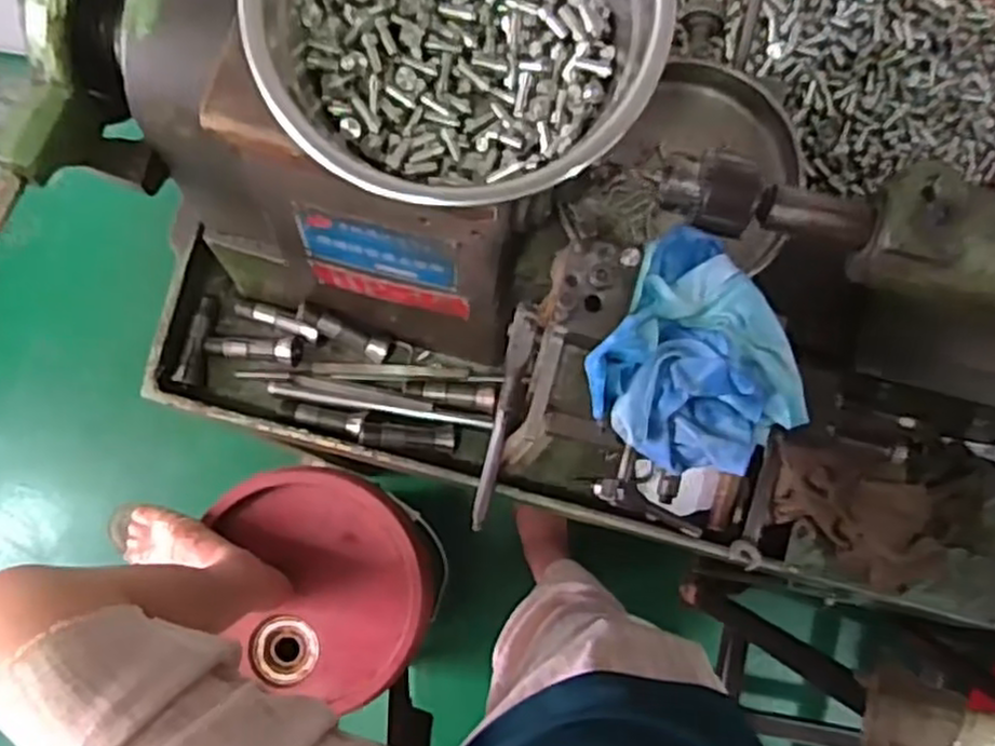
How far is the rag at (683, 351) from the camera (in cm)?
41.4
